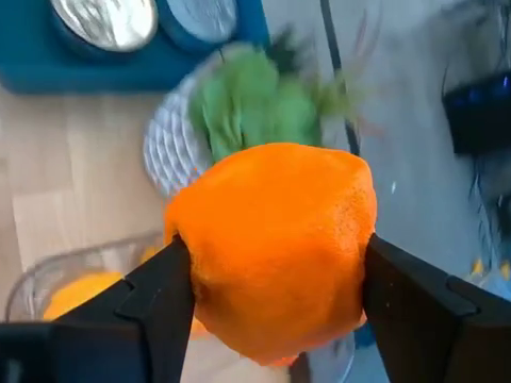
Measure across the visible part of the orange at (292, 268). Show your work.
Physical span ≈ 6.1 cm
Opposite edges: (247, 150), (321, 344)
Span in the image = √((321 − 247)² + (344 − 150)²) = 208 px
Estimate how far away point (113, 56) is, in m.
0.317
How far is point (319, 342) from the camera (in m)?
0.101
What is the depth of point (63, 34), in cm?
29.7
